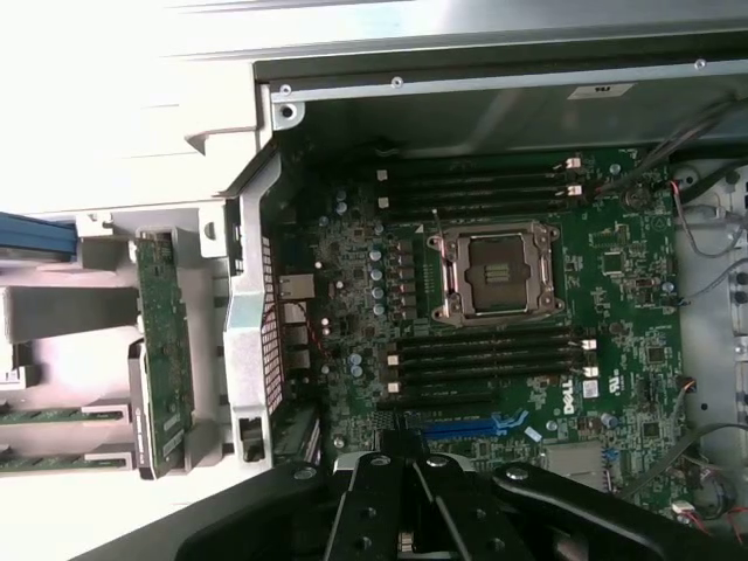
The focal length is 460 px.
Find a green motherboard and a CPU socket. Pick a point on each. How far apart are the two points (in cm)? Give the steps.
Green motherboard: at (556, 374), depth ≈ 35.4 cm
CPU socket: at (497, 274), depth ≈ 35.3 cm
Gap across the image ≈ 9.1 cm
Depth gap = 35.4 − 35.3 = 0.1 cm
Straight-line distance = √(gap across the image² + depth gap²) = √(9.1² + 0.1²) = 9.1 cm
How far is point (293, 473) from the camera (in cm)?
10.0
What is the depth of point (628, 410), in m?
0.356
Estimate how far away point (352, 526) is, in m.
0.079
